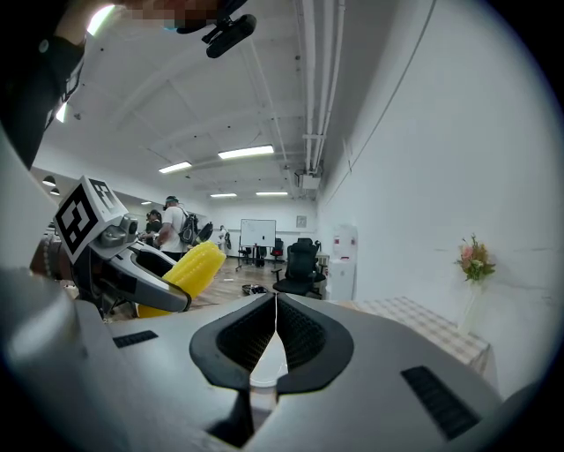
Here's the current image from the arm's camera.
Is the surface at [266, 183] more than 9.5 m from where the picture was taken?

nope

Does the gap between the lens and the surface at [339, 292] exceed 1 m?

yep

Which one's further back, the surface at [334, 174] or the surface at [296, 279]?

That would be the surface at [334, 174].

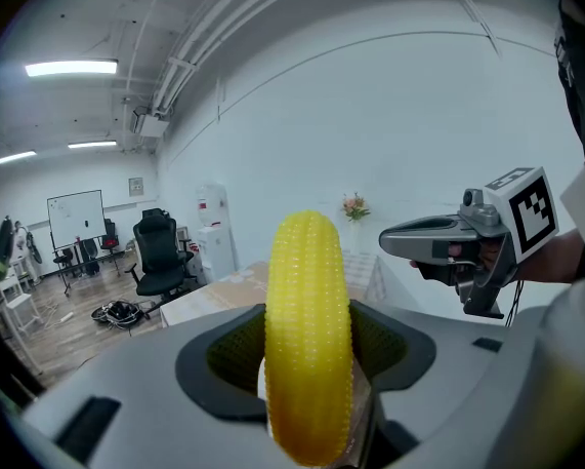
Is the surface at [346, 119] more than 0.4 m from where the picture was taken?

yep

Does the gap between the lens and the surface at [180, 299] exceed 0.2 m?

yep

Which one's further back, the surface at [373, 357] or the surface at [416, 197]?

That would be the surface at [416, 197].

